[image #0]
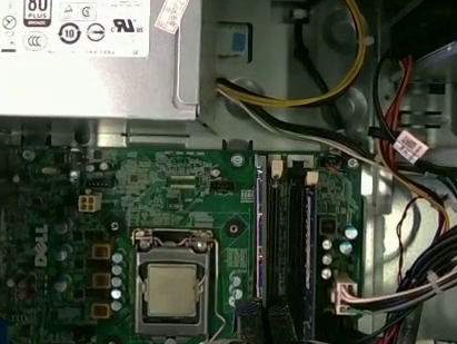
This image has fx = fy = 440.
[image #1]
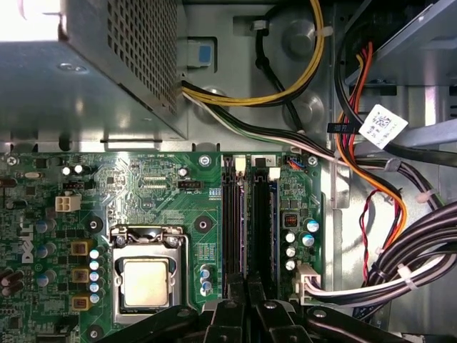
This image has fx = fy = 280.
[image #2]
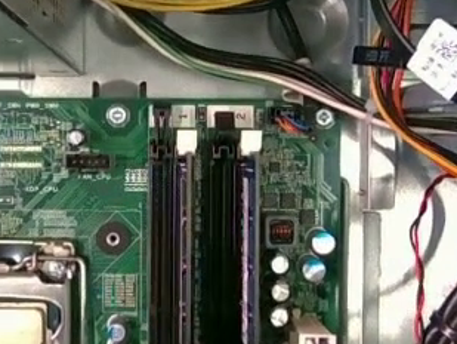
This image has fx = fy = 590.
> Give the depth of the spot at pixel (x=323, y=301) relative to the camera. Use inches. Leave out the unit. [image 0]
10.7
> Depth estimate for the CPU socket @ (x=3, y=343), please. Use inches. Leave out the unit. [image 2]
7.7
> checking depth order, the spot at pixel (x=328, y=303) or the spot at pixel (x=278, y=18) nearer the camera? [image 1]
spot at pixel (x=328, y=303)
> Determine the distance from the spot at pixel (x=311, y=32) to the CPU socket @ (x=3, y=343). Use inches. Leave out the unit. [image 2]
6.1
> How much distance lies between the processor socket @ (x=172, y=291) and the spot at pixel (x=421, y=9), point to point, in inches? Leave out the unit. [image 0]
8.5
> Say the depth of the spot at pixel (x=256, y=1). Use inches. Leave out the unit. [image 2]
7.2
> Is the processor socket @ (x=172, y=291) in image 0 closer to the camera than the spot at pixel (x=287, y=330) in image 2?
Nope
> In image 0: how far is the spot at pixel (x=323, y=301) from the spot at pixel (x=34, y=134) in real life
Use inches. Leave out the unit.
8.3
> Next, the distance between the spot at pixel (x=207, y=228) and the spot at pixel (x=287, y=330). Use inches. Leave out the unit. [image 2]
1.7
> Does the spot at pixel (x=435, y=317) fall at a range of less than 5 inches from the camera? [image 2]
Nope
